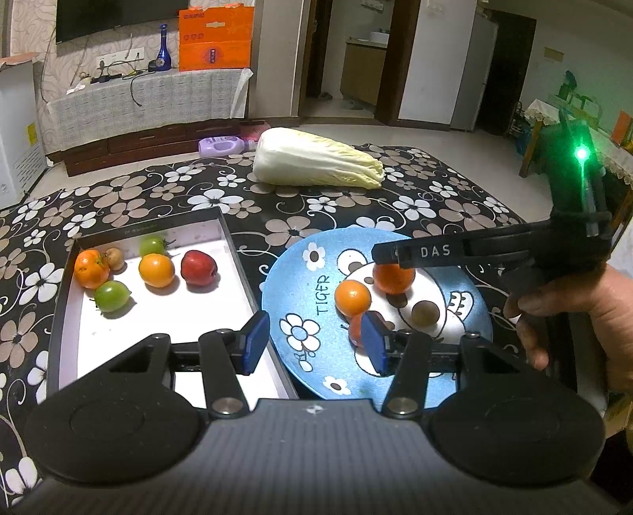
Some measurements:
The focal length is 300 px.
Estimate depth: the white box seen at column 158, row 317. Around 23.4 centimeters
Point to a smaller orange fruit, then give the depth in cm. column 352, row 297, 24.6 centimeters
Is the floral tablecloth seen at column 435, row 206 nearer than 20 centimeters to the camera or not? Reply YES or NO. NO
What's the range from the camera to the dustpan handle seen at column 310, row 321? No dustpan handle in this image
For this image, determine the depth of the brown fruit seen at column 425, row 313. Around 24.9 centimeters
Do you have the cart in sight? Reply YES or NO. NO
